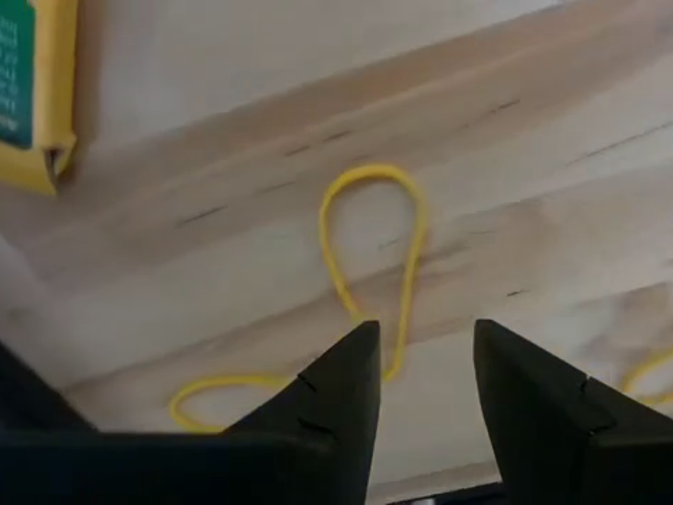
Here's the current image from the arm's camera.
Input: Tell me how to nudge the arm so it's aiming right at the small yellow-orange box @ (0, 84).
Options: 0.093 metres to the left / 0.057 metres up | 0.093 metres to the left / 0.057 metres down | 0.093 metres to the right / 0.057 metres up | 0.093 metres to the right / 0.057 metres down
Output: 0.093 metres to the left / 0.057 metres up
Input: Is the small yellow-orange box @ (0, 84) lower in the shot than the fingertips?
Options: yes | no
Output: no
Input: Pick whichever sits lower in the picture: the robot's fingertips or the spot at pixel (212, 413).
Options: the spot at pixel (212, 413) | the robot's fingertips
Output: the spot at pixel (212, 413)
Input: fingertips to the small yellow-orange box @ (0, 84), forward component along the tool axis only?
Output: 0.005 metres
